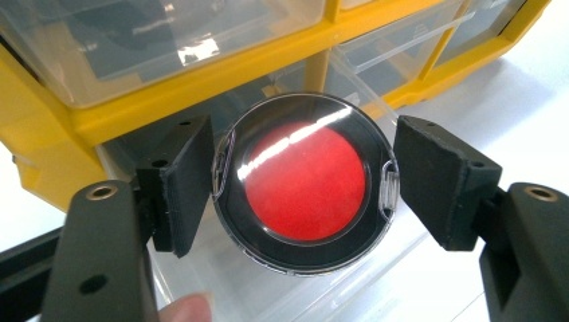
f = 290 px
### The red disc — how wide is it in reality? [centimeters] Digits only.
4

### Estimate depth: the red disc. [centimeters] Digits only.
9

